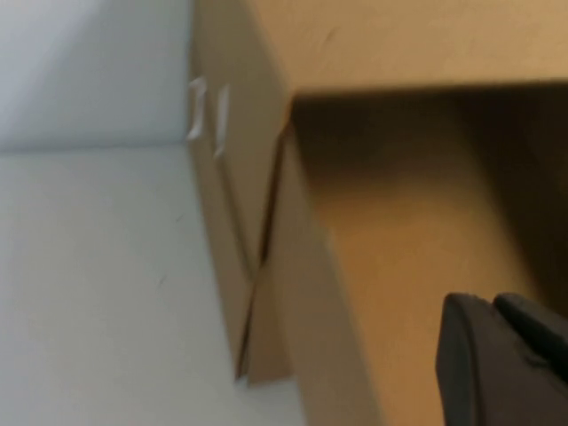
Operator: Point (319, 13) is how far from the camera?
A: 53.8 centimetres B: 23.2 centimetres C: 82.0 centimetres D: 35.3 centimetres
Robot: D
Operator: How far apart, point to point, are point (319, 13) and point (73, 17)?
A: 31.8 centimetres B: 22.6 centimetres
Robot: A
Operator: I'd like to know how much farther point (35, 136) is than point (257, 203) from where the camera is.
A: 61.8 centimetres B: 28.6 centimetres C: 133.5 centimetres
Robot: B
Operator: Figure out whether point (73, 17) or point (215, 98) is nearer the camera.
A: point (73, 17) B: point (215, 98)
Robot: B
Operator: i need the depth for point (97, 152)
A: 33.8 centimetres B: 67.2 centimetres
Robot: B
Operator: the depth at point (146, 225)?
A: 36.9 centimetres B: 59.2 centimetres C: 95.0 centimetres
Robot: B
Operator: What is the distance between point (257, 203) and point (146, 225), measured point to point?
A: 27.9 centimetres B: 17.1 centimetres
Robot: A
